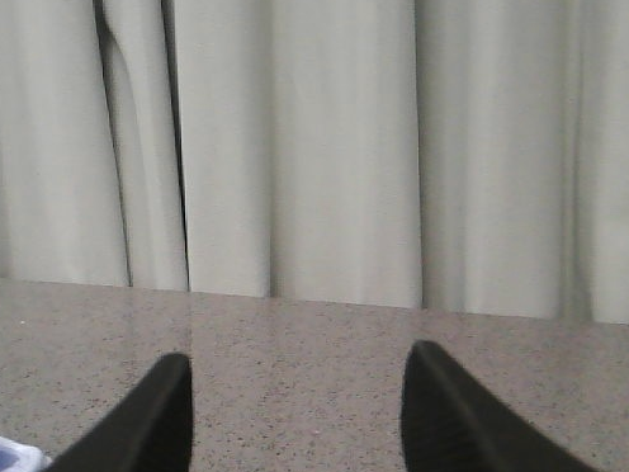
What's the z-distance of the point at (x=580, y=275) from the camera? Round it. 64 cm
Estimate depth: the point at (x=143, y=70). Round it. 69 cm
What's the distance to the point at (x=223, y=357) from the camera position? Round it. 56 cm
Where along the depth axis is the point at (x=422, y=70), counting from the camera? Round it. 64 cm
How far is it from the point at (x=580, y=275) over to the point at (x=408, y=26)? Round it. 31 cm
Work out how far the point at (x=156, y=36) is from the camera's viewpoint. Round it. 68 cm
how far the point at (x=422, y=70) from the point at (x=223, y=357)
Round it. 35 cm
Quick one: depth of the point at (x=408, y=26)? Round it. 62 cm
